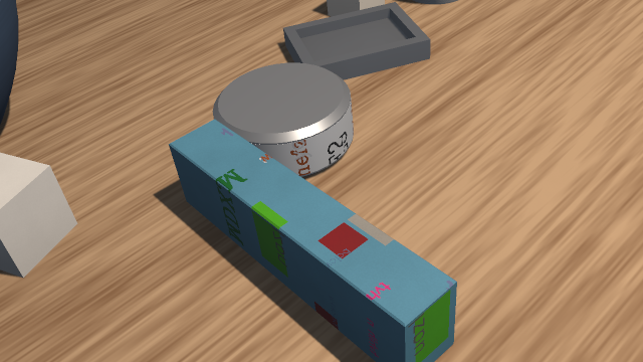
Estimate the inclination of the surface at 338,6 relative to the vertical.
0 degrees

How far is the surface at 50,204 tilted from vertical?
0 degrees

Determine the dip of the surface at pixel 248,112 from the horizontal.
0 degrees

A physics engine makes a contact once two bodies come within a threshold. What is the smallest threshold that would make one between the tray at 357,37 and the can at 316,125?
0.8 inches

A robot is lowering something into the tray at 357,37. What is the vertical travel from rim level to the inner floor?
0.3 inches

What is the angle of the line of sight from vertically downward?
50 degrees

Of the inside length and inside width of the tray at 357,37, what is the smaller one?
2.1 inches

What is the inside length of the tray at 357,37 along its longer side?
3.0 inches

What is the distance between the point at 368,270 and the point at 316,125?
4.8 inches

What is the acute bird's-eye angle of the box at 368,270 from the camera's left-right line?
48 degrees

